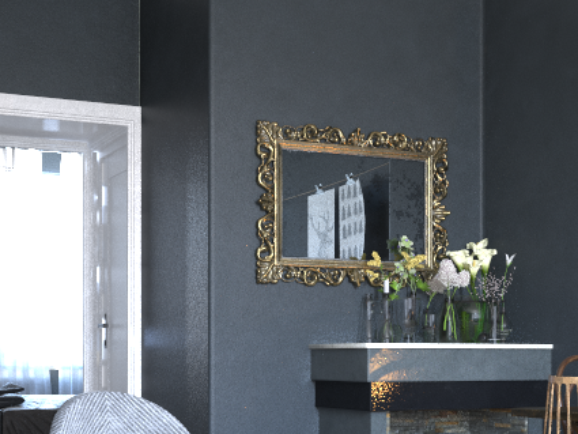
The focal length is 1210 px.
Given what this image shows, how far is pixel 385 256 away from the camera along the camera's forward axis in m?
6.00

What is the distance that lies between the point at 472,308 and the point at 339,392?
0.82 metres

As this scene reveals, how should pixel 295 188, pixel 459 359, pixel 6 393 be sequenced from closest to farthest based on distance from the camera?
pixel 459 359 → pixel 295 188 → pixel 6 393

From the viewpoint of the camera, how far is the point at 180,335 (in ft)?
19.7

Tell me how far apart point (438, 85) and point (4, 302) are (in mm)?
5863

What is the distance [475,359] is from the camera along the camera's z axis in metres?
5.48

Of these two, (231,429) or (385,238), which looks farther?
(385,238)

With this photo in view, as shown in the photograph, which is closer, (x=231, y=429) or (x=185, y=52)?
(x=231, y=429)

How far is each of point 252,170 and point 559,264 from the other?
4.98 feet

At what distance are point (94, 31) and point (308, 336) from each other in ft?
7.03

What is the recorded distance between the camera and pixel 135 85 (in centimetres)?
681

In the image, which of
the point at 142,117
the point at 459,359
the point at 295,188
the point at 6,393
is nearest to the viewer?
the point at 459,359

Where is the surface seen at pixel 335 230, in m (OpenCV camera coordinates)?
(0.23, 0.07, 5.91)

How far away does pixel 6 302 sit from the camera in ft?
35.7

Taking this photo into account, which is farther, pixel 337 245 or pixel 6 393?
pixel 6 393

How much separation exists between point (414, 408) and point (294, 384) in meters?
0.68

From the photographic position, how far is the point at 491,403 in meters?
5.51

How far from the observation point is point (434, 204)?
6.13 meters

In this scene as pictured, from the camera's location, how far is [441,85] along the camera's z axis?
20.5 feet

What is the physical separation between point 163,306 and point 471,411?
167cm

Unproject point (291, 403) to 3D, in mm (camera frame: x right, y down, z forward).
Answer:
(12, 892, 5743)

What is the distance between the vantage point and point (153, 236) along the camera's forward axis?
6.48 meters

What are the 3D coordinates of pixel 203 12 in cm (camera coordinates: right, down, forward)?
(-40, -95, 588)
